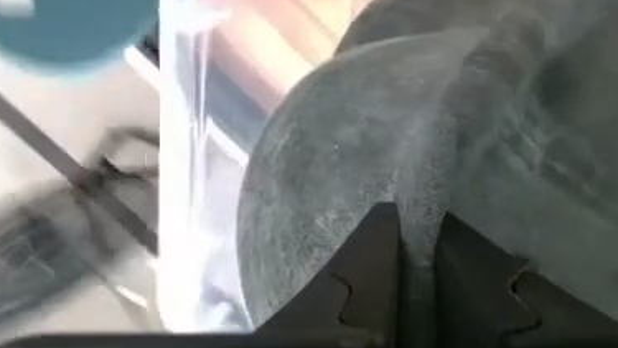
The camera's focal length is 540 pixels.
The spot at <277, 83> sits 31.7 cm from the camera.
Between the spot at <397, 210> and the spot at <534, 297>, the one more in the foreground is the spot at <534, 297>.
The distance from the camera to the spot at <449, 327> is 8.1 cm.
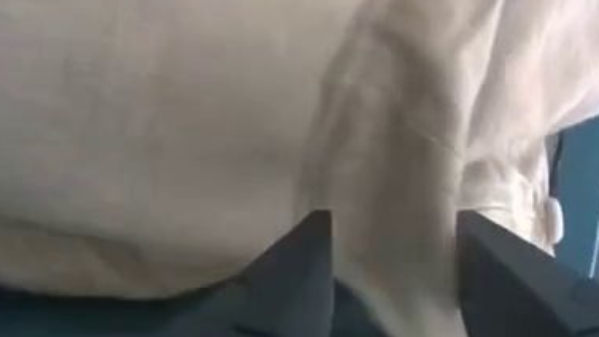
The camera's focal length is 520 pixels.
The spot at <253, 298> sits 6.9 cm from the camera.
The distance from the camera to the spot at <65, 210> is 11.9 cm.
